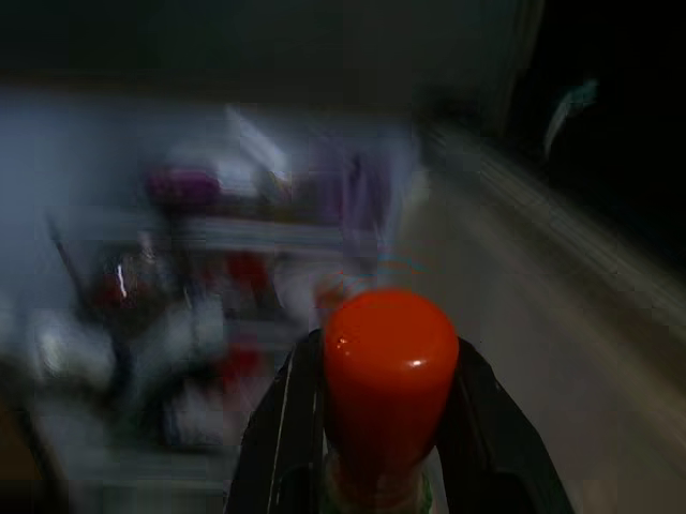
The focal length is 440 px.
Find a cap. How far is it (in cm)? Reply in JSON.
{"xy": [390, 360], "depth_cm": 7.1}
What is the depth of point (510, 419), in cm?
7.3
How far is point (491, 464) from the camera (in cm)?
6.5
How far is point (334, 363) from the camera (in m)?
0.076
